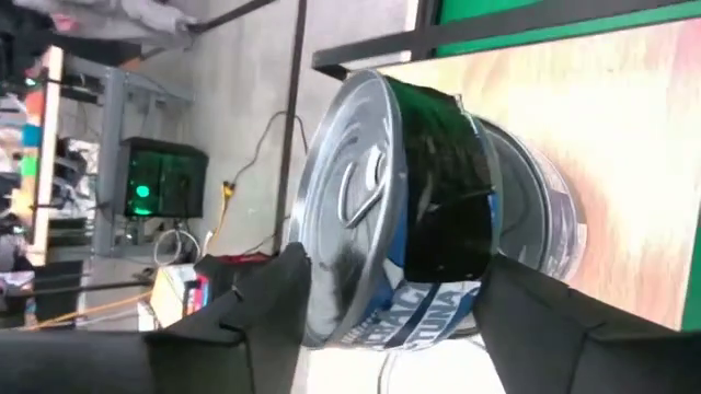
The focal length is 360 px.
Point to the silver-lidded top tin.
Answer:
(372,208)

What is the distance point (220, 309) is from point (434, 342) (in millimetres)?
63

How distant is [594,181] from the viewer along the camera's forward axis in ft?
0.515

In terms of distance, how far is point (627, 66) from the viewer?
151 millimetres

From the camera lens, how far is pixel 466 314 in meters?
0.096

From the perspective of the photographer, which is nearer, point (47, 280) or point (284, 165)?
point (284, 165)

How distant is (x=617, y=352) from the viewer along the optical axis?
0.168 feet

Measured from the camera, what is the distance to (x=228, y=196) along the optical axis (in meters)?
2.264

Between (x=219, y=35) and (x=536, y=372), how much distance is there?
2894mm

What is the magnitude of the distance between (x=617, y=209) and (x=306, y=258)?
0.138 meters

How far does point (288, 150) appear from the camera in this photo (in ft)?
6.234

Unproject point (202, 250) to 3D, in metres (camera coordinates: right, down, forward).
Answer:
(-1.044, 0.342, 2.429)

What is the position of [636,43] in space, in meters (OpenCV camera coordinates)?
(0.120, -0.067, 0.149)

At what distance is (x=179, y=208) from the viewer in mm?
2404

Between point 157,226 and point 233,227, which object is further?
point 157,226

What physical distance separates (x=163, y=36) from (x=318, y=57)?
3.121 metres

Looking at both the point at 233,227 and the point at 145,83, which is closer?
the point at 233,227

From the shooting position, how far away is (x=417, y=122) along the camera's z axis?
89 mm
